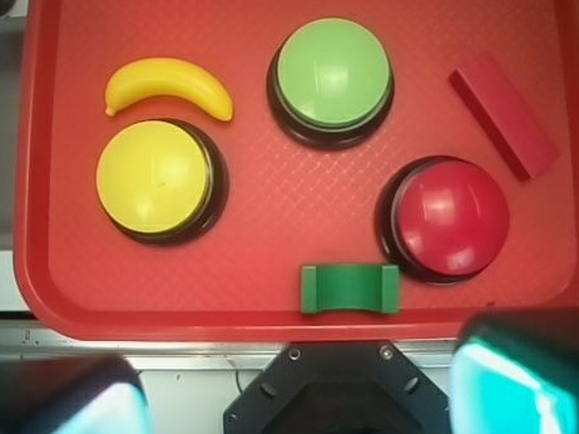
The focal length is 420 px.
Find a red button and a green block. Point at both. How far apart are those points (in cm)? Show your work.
Red button: pixel (449, 218), depth ≈ 25.2 cm
Green block: pixel (349, 287), depth ≈ 27.4 cm
Gap in the image plane ≈ 7.4 cm
Depth gap = 27.4 - 25.2 = 2.2 cm
Distance = √(gap in the image plane² + depth gap²) = √(7.4² + 2.2²) = 7.7 cm
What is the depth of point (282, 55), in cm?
26.3
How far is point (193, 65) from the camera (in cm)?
27.5
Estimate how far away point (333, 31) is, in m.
0.262
